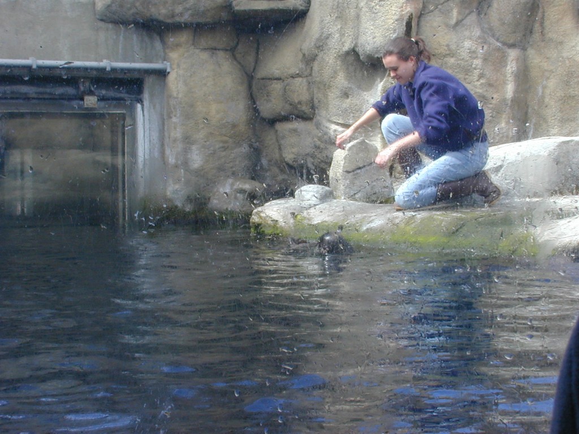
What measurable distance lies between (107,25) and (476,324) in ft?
22.8

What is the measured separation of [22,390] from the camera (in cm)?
224

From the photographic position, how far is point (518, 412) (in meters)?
2.00

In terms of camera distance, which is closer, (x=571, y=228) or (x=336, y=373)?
(x=336, y=373)

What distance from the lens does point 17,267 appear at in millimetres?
4797

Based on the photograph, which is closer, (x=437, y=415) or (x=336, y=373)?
(x=437, y=415)

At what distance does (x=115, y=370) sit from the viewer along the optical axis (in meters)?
2.44

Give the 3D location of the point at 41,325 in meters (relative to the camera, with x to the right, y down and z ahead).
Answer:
(-1.08, 0.47, 3.09)

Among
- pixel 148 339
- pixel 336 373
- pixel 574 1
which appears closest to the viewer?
pixel 336 373

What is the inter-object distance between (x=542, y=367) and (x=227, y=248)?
3686mm

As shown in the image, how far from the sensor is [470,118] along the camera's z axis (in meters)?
5.22

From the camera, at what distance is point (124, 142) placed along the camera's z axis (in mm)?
9578

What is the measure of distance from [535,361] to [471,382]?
1.11ft

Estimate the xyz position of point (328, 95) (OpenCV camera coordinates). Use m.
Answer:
(0.46, -1.41, 8.23)

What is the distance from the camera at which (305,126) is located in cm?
890

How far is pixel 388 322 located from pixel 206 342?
81 centimetres

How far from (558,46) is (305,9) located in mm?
2920

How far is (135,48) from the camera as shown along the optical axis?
28.9ft

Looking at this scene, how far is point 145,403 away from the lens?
2119mm

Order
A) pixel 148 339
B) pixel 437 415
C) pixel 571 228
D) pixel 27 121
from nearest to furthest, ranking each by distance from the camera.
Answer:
pixel 437 415, pixel 148 339, pixel 571 228, pixel 27 121

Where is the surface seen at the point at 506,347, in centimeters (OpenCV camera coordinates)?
(80, 49, 262)

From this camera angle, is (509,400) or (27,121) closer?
(509,400)

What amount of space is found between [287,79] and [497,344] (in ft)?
21.7
